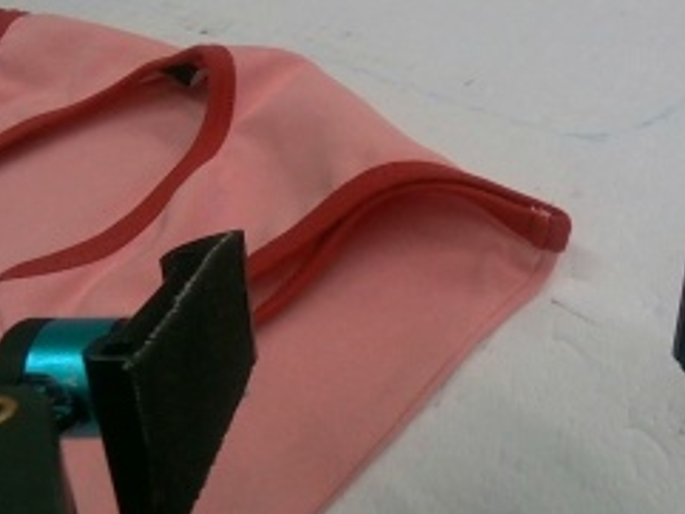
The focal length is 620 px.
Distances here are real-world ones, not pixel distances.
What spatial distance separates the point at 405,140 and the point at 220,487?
0.109m

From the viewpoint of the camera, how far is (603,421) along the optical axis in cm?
13.9

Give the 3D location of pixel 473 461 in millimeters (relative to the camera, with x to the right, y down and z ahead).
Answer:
(31, 48, 142)

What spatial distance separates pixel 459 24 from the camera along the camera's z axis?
272 millimetres

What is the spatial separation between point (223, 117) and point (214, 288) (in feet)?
0.502

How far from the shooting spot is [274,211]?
0.198 metres

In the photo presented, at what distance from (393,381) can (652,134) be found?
121mm

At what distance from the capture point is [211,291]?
88mm

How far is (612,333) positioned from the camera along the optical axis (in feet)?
0.505

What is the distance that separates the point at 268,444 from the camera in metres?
0.152

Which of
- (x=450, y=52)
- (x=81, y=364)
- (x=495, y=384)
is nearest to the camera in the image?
(x=81, y=364)

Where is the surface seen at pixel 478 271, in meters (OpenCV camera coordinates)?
(0.039, 0.004, 0.175)

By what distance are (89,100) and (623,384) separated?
0.239 metres

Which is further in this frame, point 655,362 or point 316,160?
point 316,160

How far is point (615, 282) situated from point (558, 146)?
61 millimetres

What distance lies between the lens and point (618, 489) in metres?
0.127

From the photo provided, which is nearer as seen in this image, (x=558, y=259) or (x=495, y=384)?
(x=495, y=384)

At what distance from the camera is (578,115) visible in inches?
8.35

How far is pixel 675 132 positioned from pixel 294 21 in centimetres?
19.3

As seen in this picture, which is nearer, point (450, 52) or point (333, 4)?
point (450, 52)

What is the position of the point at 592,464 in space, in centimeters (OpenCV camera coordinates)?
(5.6, 4.7, 13.3)

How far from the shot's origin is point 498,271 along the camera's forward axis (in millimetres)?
173

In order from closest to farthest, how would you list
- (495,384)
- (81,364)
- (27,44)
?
(81,364), (495,384), (27,44)
